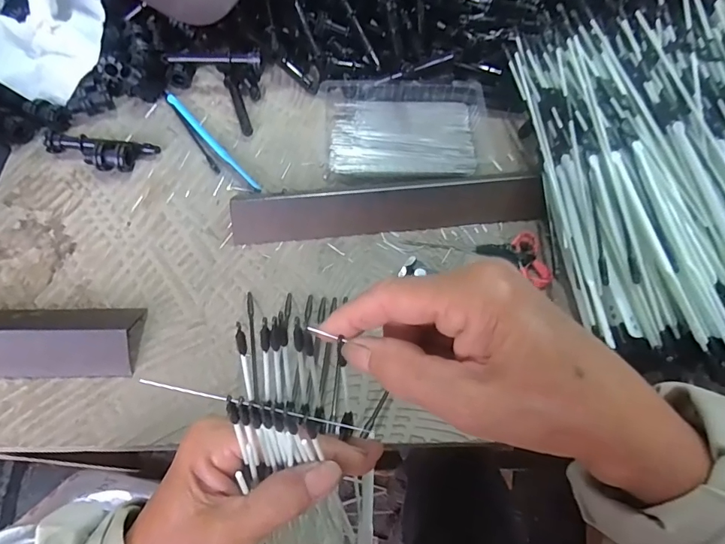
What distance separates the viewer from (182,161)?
1.317 ft

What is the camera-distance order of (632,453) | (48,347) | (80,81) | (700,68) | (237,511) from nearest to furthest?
(632,453)
(237,511)
(48,347)
(700,68)
(80,81)

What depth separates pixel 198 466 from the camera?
0.687 feet

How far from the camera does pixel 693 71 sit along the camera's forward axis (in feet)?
1.183

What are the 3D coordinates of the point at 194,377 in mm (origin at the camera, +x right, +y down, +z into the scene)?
(-118, 74, 317)

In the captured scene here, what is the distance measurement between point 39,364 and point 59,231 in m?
0.115

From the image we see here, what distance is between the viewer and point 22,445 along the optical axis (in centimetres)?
28.5

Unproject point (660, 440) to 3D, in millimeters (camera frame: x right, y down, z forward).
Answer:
(104, 59, 166)

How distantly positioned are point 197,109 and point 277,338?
31.2 cm

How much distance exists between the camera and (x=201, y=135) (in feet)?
1.352

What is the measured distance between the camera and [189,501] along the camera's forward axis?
205 mm

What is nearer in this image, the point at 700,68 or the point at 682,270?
the point at 682,270

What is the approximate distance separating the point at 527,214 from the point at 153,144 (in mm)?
332

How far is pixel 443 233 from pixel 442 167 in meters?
0.060

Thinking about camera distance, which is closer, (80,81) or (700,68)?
(700,68)

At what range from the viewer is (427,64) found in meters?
0.420

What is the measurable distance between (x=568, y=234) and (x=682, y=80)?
0.148 m

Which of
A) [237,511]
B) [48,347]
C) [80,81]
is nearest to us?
[237,511]

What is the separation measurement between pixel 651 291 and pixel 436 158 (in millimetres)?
192

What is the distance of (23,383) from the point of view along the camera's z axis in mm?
304

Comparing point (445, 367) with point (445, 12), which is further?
point (445, 12)

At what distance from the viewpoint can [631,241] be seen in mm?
324

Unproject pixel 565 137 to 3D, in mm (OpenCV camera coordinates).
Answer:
(157, -104, 365)
